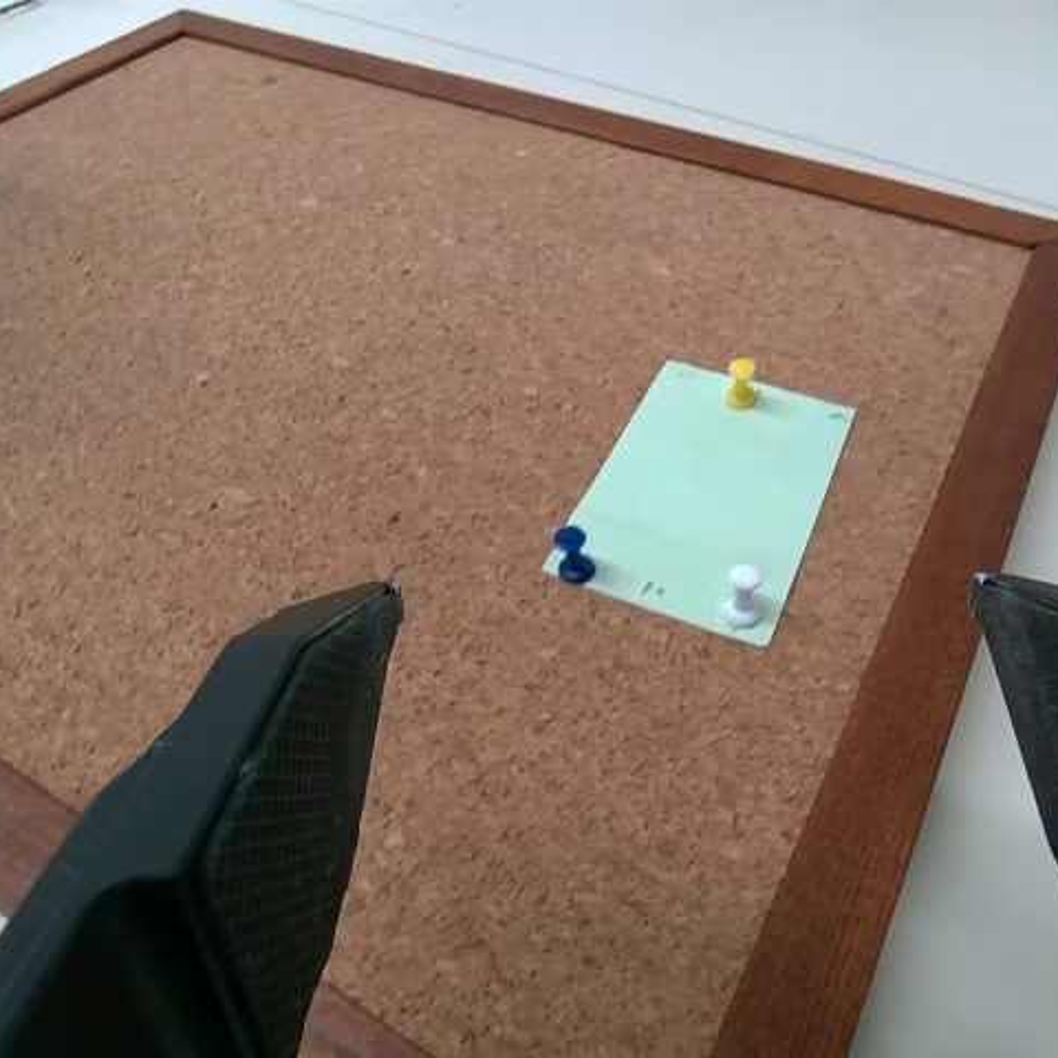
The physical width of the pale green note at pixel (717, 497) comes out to 0.05 m.
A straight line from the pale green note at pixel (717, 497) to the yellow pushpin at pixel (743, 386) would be 0.03 m long.
